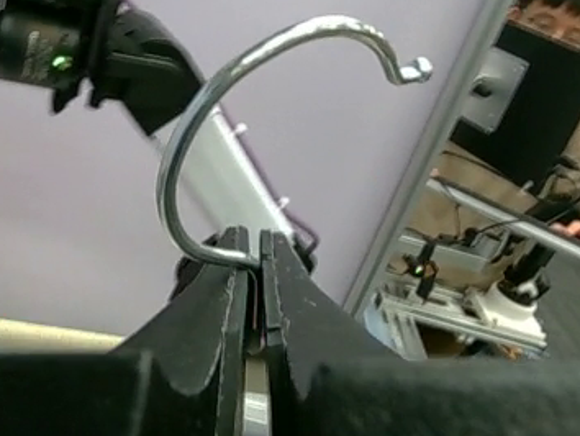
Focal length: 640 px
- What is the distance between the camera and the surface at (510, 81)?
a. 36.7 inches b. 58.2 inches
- a. 36.7 inches
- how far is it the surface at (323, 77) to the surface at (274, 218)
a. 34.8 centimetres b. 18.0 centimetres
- a. 34.8 centimetres
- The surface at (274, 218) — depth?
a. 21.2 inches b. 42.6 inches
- a. 21.2 inches
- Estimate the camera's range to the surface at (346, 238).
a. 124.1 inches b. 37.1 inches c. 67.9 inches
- b. 37.1 inches
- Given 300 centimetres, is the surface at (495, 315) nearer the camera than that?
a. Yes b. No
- a. Yes
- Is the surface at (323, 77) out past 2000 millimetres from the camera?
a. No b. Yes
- a. No
